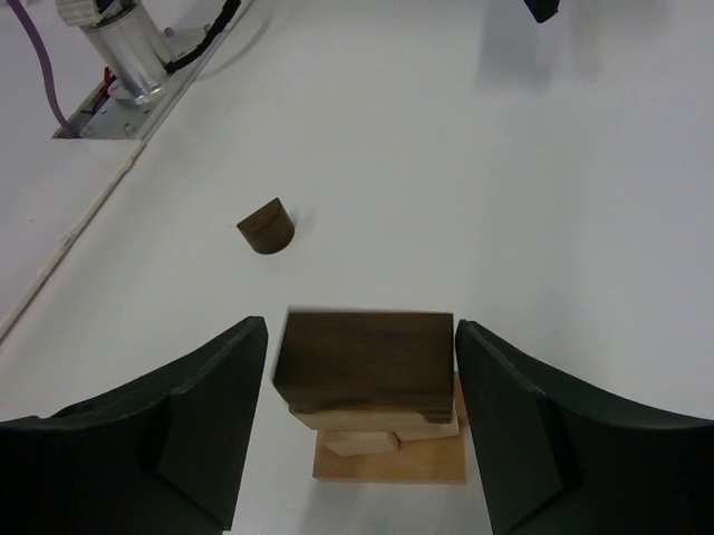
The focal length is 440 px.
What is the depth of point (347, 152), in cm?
36.1
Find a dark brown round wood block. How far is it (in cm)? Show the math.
Pixel: (269, 229)
Edge pixels: (248, 244), (288, 217)
Size in the image = √((288 - 248)² + (244 - 217)²) = 48 px
Actual size ≈ 3.3 cm
Depth = focal length × actual size / size in the image = 440 × 3.3 / 48 = 30.2 cm
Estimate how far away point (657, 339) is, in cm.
22.6
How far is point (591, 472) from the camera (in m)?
0.065
